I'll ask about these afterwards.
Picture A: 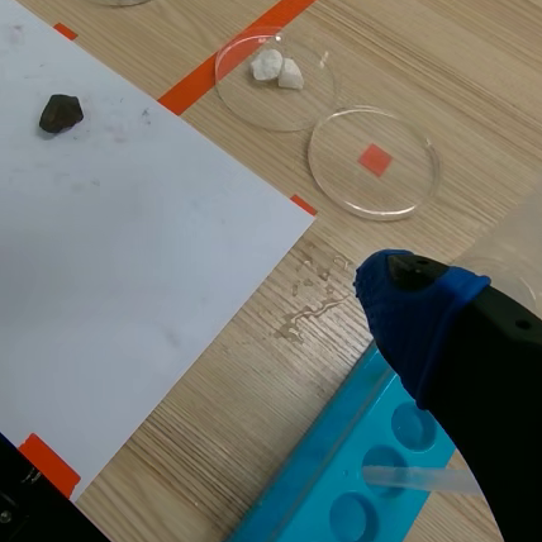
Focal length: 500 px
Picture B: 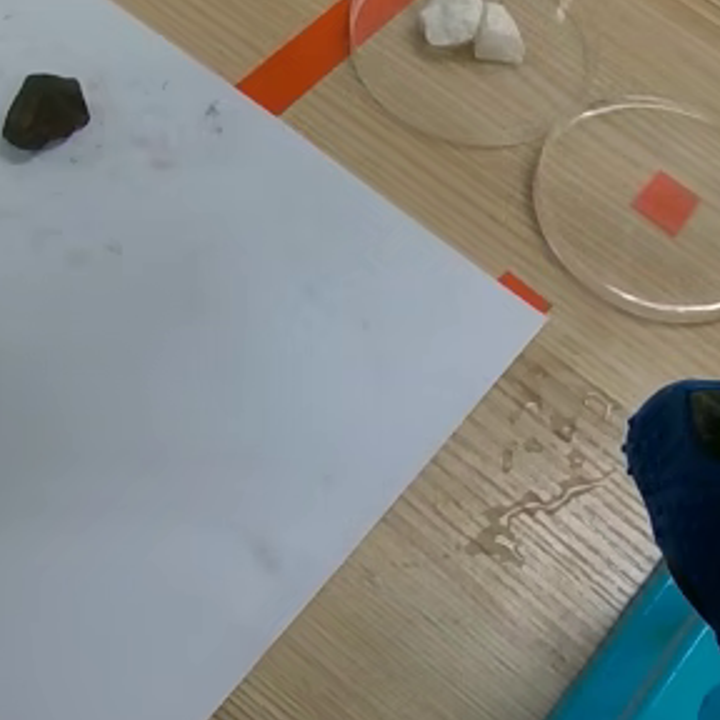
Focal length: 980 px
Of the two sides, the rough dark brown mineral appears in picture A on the left.
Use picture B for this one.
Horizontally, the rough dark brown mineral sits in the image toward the left.
